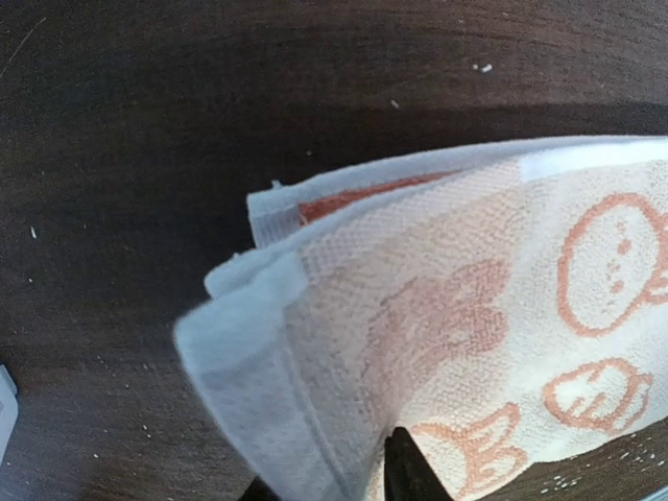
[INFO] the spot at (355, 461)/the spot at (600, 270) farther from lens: spot at (600, 270)
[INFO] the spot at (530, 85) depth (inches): 3.3
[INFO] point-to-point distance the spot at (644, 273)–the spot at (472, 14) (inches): 3.9
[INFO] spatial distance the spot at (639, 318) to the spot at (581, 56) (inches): 3.6
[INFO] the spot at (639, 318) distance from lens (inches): 3.8
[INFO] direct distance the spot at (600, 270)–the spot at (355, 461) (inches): 3.6
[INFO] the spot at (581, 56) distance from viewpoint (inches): 3.1
